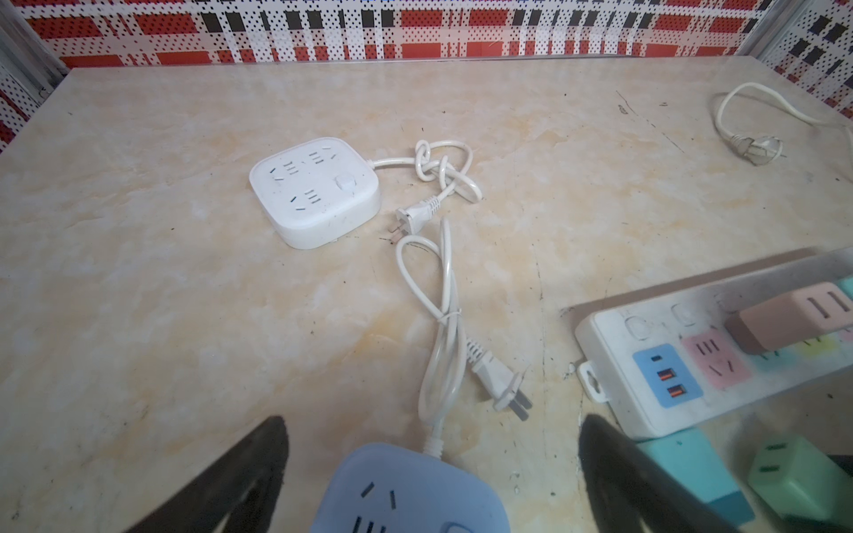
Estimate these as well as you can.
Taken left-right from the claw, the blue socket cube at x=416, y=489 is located 0.3 in left.
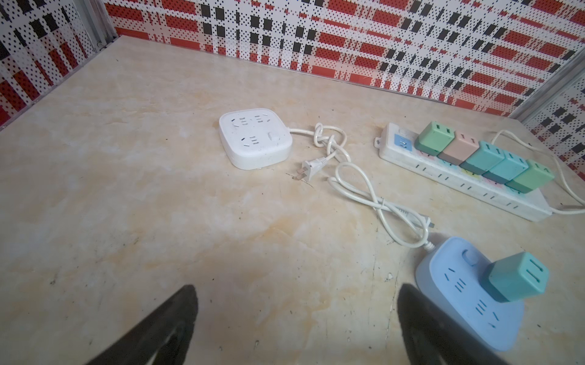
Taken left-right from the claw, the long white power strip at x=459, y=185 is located 11.5 in right.
